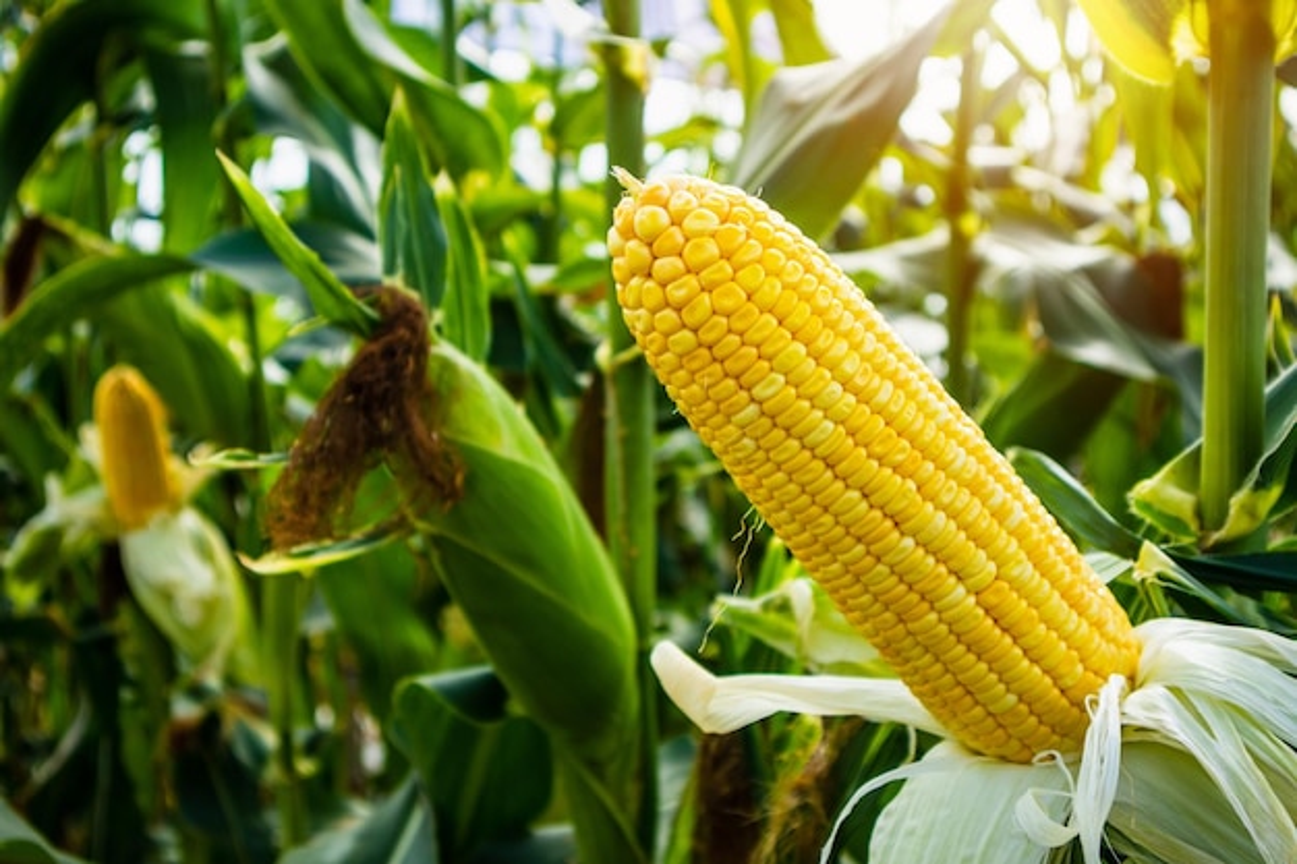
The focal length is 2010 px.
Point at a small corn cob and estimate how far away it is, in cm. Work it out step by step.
Position in the image: (869, 467)
Endpoints: (620, 173), (1084, 732)
Apparent size = √((1084 − 620)² + (732 − 173)²) = 726 px
True size ≈ 17.5 cm
Depth = focal length × true size / apparent size = 2010 × 17.5 / 726 = 48.5 cm
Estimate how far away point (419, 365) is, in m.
0.598
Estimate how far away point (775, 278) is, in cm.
46.6
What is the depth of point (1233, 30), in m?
0.528
